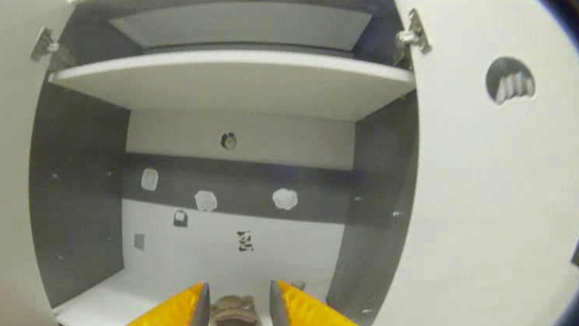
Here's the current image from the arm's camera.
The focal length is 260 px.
<question>Distance of point (x=311, y=146) from the lens (inches)? Reply in plain English.</question>
<answer>The camera depth at point (x=311, y=146) is 20.0 inches.</answer>
<question>distance camera point (x=217, y=188)
In inches, please. Reply in plain English.</question>
<answer>The estimated depth of point (x=217, y=188) from the camera is 19.4 inches.</answer>
<question>Guess how far point (x=302, y=70) is from the lens. In inches, please. Reply in plain English.</question>
<answer>Measured from the camera, point (x=302, y=70) is 10.6 inches away.</answer>
<question>How far is point (x=243, y=67) from me, looking through this camera (inches)? Reply in plain English.</question>
<answer>The estimated depth of point (x=243, y=67) from the camera is 10.5 inches.</answer>
<question>If you stretched a string from point (x=119, y=40) straight to point (x=149, y=258), how long would it be (inches)? Reply in plain English.</question>
<answer>The straight-line distance between point (x=119, y=40) and point (x=149, y=258) is 22.2 inches.</answer>
<question>Which one is closer to the lens, point (x=149, y=258) or point (x=41, y=211), in this image? Reply in plain English.</question>
<answer>Comparing point (x=149, y=258) and point (x=41, y=211), the smaller distance from the camera belongs to point (x=41, y=211).</answer>
<question>If you stretched a string from point (x=243, y=67) straight to point (x=217, y=188), how long would it be (inches)? Reply in plain English.</question>
<answer>A string stretched from point (x=243, y=67) to point (x=217, y=188) would measure 12.1 inches.</answer>
<question>Estimate depth: point (x=119, y=40). In inches, please. Reply in plain English.</question>
<answer>Looking through the camera, point (x=119, y=40) is about 15.0 inches away.</answer>
